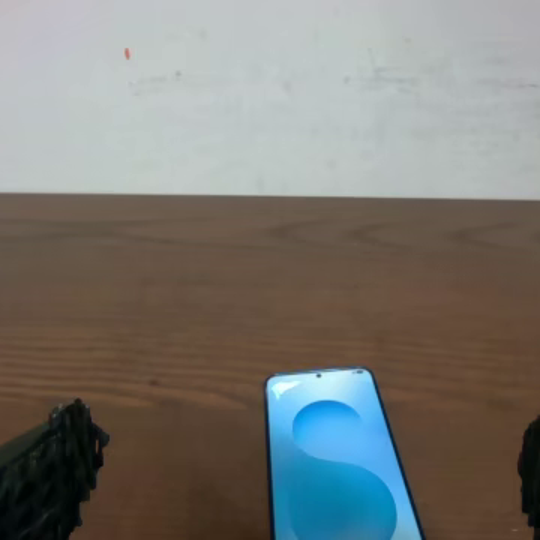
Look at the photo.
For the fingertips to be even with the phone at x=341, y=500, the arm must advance 10.6 cm.
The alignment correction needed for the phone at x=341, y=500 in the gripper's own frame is 1.7 cm to the right and 14.9 cm down.
